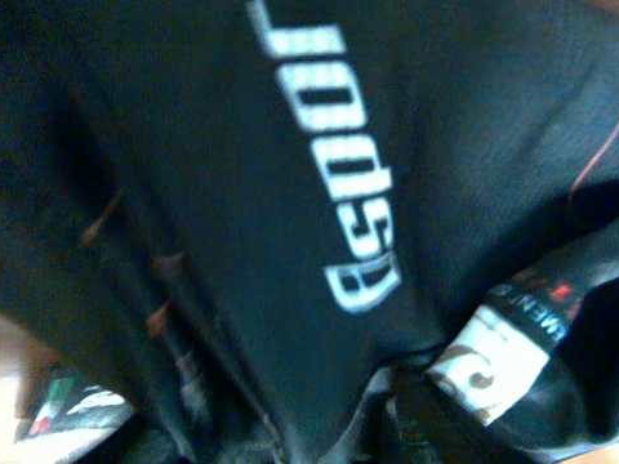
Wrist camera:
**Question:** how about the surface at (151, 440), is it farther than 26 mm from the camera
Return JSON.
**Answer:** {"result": true}

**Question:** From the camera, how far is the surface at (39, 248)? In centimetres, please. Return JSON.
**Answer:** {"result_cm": 6}

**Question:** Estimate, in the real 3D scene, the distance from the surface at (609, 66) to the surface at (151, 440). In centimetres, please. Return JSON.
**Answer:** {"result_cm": 10}

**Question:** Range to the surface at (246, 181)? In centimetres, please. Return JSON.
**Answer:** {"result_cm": 7}

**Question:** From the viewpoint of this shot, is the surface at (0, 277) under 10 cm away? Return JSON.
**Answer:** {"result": true}

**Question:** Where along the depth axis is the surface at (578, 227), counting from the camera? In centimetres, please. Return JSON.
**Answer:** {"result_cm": 9}

